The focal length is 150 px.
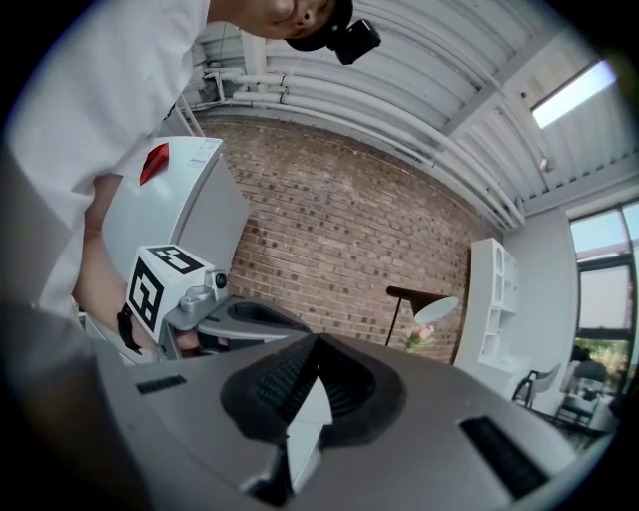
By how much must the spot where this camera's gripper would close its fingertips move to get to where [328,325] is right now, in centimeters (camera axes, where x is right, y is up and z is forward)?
(6.1, -43.6, 84.4)

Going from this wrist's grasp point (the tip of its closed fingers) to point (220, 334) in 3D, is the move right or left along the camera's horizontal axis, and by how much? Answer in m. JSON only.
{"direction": "left", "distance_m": 0.082}

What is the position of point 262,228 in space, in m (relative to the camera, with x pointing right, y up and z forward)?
(-0.397, 0.169, 0.972)

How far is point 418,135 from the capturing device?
1.013 m

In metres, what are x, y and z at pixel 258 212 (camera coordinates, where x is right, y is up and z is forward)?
(-0.437, 0.285, 0.984)

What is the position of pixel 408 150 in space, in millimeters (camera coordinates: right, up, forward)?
(820, 961, 1128)

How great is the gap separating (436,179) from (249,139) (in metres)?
1.971

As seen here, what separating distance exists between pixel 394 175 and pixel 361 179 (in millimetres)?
375

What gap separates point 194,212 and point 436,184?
203.9 cm

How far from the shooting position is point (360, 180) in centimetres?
115.7

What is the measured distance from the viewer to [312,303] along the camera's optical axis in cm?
95.5

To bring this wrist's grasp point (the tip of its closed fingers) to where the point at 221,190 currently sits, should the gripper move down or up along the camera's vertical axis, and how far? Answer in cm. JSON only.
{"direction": "up", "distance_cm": 31.1}

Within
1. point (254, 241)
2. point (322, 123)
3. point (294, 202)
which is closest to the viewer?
point (254, 241)

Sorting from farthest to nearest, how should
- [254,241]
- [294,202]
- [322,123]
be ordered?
[322,123] → [294,202] → [254,241]

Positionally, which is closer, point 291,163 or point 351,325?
point 351,325

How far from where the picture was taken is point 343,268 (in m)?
1.023

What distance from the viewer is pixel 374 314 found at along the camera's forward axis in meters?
1.012

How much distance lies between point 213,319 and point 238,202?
2.458 ft

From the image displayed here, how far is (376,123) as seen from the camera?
0.993 m

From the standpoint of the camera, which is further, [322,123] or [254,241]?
[322,123]

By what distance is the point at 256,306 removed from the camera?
165 millimetres

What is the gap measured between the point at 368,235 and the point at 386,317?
63.9 cm

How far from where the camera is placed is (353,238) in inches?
42.04

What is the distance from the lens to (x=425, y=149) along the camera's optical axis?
1.053 m

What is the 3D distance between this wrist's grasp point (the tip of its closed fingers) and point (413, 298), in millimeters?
495

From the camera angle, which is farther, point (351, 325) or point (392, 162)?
point (392, 162)

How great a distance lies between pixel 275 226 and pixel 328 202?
0.427 metres
